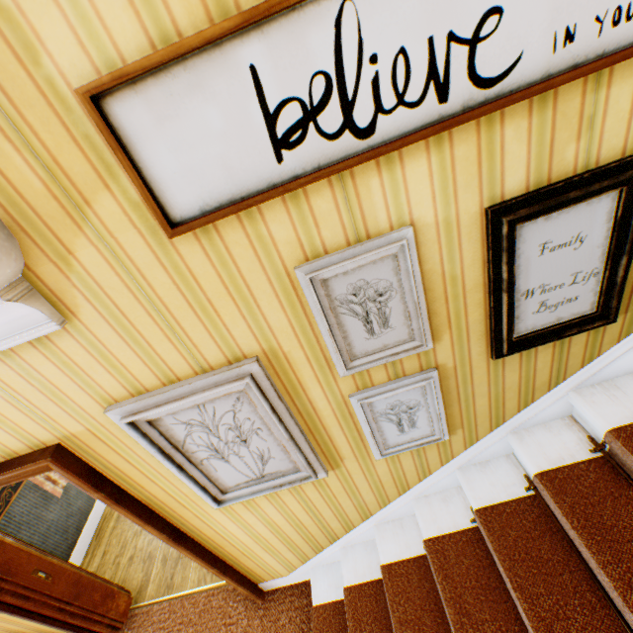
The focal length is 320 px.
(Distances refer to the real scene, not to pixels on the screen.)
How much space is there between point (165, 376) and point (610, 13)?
74.2 inches

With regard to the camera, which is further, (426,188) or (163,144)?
(426,188)

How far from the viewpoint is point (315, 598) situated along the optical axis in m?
2.53

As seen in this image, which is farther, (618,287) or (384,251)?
(618,287)

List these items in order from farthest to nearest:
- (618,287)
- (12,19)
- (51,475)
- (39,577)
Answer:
(51,475), (39,577), (618,287), (12,19)

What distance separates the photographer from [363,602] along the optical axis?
2.23m

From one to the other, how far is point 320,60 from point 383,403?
141 cm

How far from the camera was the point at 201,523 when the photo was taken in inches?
84.1

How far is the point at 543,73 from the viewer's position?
90 centimetres

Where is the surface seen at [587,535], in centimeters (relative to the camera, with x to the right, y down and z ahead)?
(122, 99, 143)

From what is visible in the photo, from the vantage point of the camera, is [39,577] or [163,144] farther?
[39,577]

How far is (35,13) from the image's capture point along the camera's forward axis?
75 cm

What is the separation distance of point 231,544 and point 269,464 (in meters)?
1.06

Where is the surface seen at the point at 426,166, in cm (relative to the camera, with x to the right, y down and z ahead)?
(36, -49, 103)

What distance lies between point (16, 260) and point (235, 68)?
0.92 metres

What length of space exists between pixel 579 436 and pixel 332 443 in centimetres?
137

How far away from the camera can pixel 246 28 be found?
2.56 feet

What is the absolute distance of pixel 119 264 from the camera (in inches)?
43.5

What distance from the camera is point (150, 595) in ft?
10.4

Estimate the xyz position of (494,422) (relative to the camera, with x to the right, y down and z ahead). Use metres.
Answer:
(1.03, 0.62, 1.84)

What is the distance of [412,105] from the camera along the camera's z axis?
2.97 ft

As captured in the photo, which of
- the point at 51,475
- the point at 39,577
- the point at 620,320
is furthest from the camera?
the point at 51,475

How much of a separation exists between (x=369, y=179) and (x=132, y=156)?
71cm
